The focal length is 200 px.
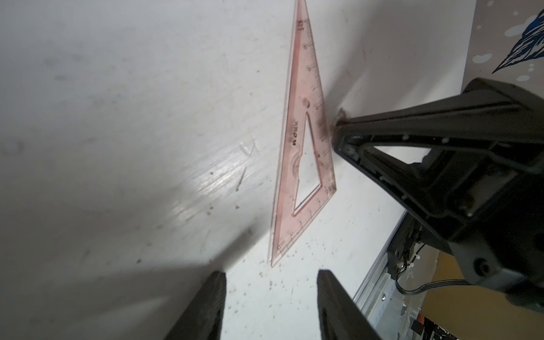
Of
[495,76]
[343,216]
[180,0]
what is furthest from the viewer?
[495,76]

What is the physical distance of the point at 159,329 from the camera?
0.084m

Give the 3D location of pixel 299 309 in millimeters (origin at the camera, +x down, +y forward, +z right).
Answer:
(98, 156, 21)

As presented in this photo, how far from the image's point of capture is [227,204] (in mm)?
93

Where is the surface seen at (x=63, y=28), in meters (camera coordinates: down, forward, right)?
(-0.032, 0.048, -0.051)

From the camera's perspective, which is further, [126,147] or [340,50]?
[340,50]

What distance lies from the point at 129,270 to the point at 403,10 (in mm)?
241

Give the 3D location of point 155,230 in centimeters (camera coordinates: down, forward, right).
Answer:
(2.0, 7.4, -4.2)

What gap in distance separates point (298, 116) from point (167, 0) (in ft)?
0.233

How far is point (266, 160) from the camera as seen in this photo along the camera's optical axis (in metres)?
0.102

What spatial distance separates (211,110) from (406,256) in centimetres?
34.6

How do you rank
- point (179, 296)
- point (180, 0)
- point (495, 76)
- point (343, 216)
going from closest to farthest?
point (180, 0), point (179, 296), point (343, 216), point (495, 76)

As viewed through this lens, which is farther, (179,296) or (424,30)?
(424,30)

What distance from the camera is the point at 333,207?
15.8 centimetres

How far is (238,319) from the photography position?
11.4cm

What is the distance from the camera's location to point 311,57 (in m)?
0.105

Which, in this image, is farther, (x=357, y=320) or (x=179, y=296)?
(x=179, y=296)

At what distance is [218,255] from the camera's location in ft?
0.314

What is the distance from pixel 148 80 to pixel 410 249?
36.8 cm

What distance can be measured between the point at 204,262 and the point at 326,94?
0.107m

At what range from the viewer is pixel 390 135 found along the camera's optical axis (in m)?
0.112

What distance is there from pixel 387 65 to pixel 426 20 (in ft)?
0.306

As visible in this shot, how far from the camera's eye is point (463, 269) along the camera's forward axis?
10.9 centimetres
